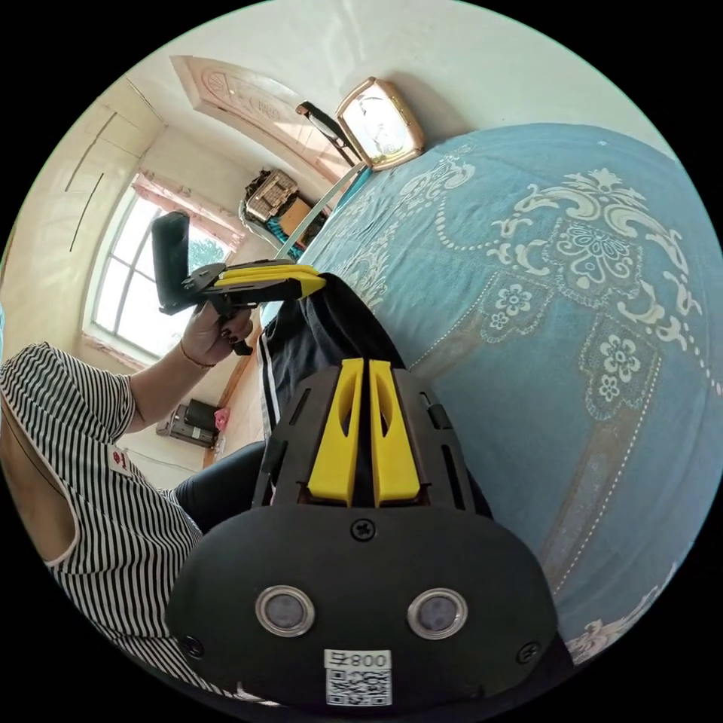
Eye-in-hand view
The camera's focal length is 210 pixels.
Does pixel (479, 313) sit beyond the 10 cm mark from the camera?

yes

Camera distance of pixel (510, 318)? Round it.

It's 18 cm away.

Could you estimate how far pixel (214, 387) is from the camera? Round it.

I'd say 318 cm.

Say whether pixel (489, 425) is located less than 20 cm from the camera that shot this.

yes

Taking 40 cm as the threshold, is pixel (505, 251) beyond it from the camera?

no

